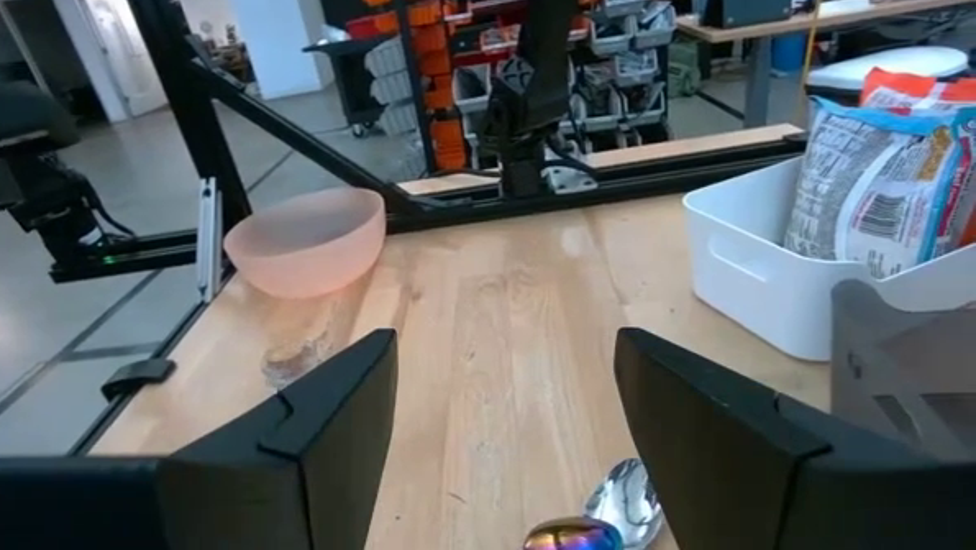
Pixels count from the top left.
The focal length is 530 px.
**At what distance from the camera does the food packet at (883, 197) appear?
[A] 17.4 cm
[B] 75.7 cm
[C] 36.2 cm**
C

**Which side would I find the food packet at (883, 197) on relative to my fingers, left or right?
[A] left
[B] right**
B

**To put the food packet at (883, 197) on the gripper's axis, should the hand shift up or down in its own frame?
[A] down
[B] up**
A

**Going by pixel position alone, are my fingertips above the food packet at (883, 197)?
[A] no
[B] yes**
A

